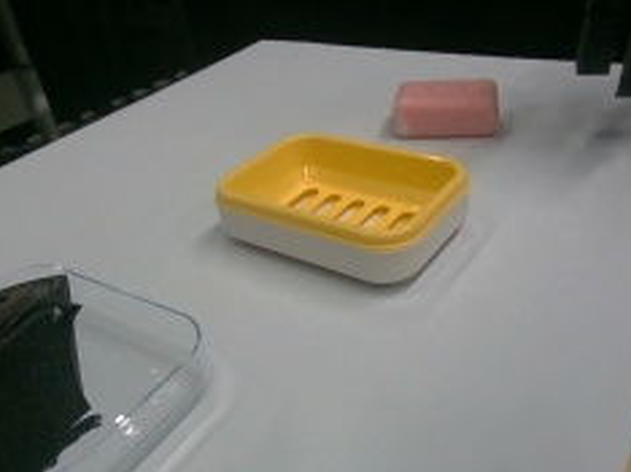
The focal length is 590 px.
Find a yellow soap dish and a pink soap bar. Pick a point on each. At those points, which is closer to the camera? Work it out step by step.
Yellow soap dish: pixel (351, 206), depth ≈ 35.9 cm
Pink soap bar: pixel (443, 109), depth ≈ 43.0 cm
Comparison: 35.9 < 43.0
Closer to the camera: yellow soap dish
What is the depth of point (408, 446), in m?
0.227
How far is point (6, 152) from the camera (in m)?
1.909
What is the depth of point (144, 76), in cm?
207.9
